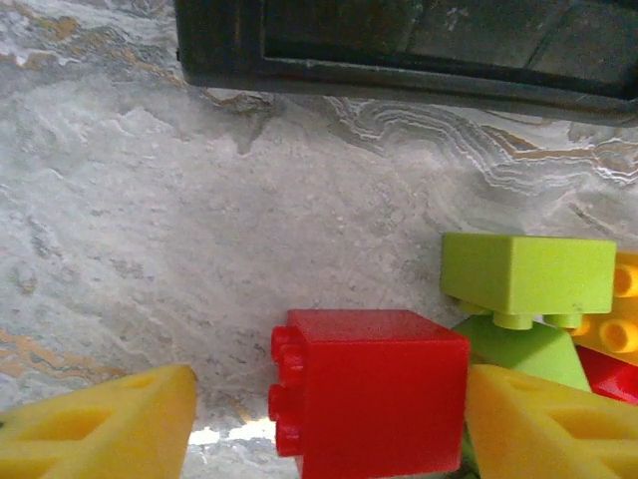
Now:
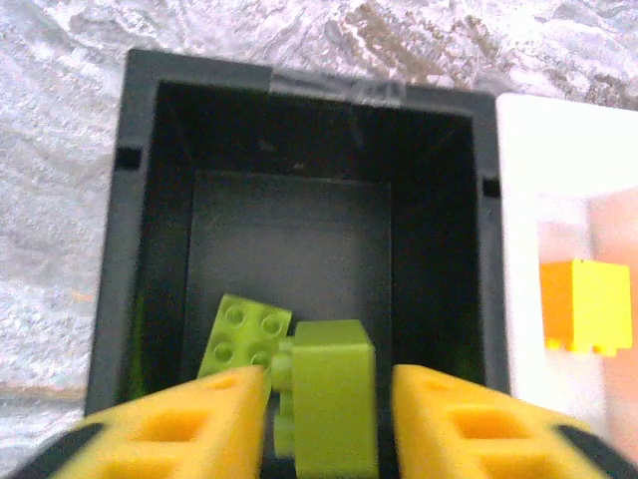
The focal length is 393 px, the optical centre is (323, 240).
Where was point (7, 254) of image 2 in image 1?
out of view
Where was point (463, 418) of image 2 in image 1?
on the gripper
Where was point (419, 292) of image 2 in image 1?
out of view
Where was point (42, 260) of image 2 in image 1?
out of view
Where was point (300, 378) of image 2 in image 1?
moved
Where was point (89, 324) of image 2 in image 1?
out of view
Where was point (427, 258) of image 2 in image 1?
out of view
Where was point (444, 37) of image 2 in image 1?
out of view
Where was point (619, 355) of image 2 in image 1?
out of view
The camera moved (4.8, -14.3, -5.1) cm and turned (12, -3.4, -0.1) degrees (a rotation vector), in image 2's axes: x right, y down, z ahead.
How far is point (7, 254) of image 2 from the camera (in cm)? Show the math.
In image 1: out of view, so can't triangulate
Depth by eye ≈ 16.9 cm
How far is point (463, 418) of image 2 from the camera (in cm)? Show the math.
In image 1: it moves with the camera, so can't triangulate
Depth by eye ≈ 6.9 cm
